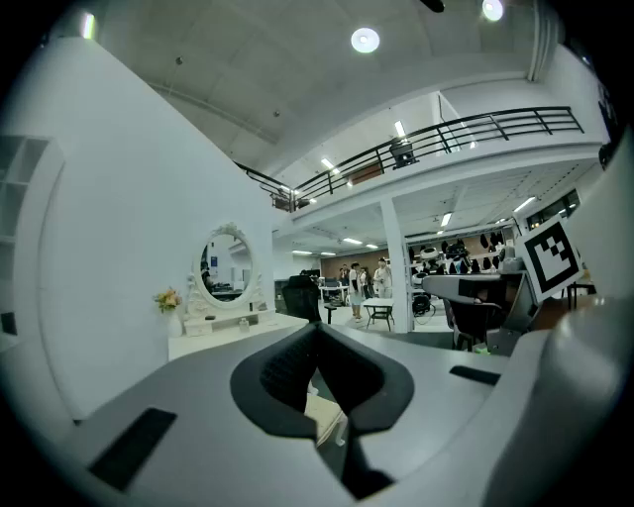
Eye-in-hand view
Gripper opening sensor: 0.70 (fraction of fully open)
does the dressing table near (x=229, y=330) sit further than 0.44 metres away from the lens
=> Yes.
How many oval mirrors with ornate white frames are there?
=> Just one.
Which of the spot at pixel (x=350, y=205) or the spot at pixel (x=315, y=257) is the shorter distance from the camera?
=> The spot at pixel (x=350, y=205).
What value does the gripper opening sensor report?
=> The gripper opening sensor reports 0.70 of fully open.
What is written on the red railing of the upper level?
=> The railing on the upper level is black, not red, and no writing can be seen on it.
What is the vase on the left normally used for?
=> It is normally used for holding and displaying flowers.
